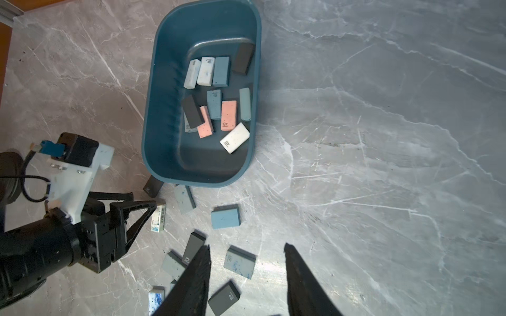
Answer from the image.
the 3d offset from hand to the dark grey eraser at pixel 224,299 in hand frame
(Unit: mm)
36 mm left, 209 mm down, 83 mm forward
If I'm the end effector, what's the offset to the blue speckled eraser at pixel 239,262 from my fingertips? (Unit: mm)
12 mm left, 162 mm down, 105 mm forward
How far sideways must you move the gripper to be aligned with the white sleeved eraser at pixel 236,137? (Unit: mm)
19 mm left
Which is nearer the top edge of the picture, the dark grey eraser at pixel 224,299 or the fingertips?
the fingertips
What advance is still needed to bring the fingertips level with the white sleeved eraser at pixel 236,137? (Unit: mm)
193 mm
